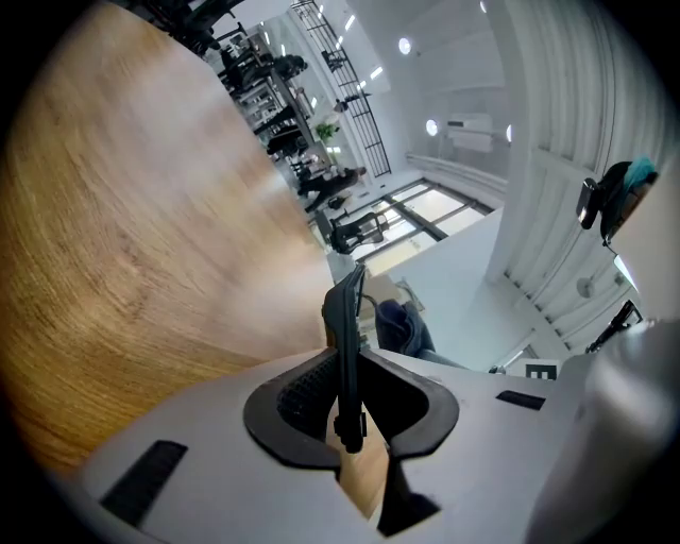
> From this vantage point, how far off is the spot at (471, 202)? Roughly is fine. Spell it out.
three hundred seventy-seven centimetres
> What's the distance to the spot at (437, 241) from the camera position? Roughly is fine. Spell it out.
three hundred forty-seven centimetres
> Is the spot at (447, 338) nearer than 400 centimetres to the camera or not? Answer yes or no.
yes
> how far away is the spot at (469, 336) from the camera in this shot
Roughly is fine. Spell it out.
one hundred eighty-one centimetres
